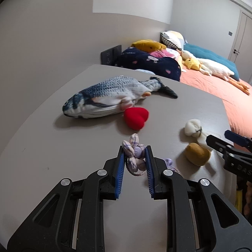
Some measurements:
Query: Along the viewing direction, how far away is the grey table at pixel <38, 145>?
Result: 19.0 centimeters.
Query: So how far away from us is the spot at pixel <187, 104> in this picture?
Result: 27.1 centimeters.
Query: Depth reading at the spot at pixel <217, 133>?
Result: 21.2 centimeters.
Query: Distance of the spot at pixel <135, 213> from camera < 31 centimeters? (yes/no)
Result: Yes.
Query: Answer this for the image: the spot at pixel <176, 115> closer to the camera than the spot at pixel <163, 88>? (yes/no)
Result: Yes.
Query: Which of these is closer to the viewer: the spot at pixel <54, 120> or the spot at pixel <56, 160>?
Result: The spot at pixel <56, 160>.
